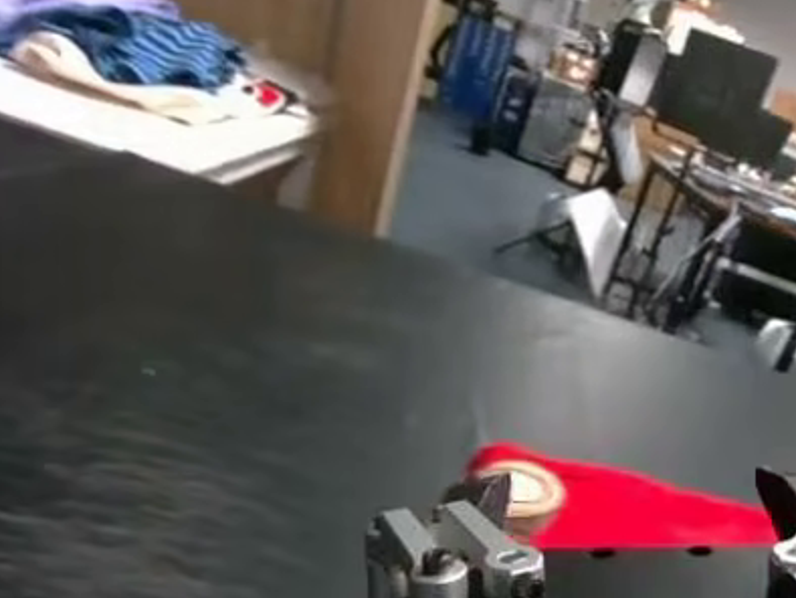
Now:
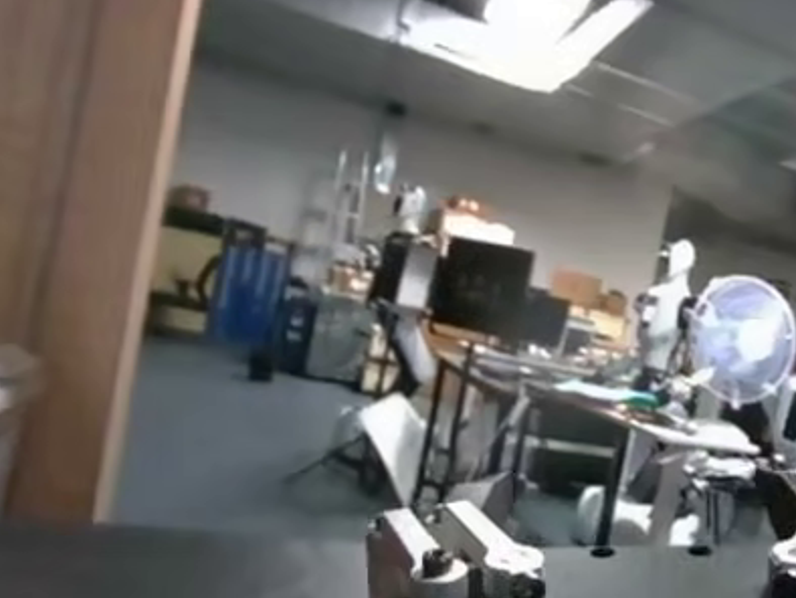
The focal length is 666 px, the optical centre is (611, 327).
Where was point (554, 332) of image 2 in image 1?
[771, 154]
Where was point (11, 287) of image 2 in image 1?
[310, 24]
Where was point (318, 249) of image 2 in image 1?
[542, 30]
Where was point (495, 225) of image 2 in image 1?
[725, 27]
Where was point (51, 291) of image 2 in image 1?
[342, 32]
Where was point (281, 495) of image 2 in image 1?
[491, 263]
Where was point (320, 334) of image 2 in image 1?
[535, 118]
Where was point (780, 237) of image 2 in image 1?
out of view
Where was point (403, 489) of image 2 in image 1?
[596, 281]
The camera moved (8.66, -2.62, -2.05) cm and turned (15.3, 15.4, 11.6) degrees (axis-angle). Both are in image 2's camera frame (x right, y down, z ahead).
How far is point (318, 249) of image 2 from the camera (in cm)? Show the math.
In image 1: (542, 30)
Lens distortion: small
Without the rotation = (542, 30) rotated by (-15.3, -15.4, -11.6) degrees = (322, 248)
Shift in x = 322 - 318 = 4 px, too small to triangulate
Depth ≈ 704.3 cm
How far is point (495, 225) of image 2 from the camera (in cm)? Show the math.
In image 1: (725, 27)
Lens distortion: small
Without the rotation = (725, 27) rotated by (-15.3, -15.4, -11.6) degrees = (502, 224)
Shift in x = 502 - 495 = 7 px, too small to triangulate
Depth ≈ 725.1 cm
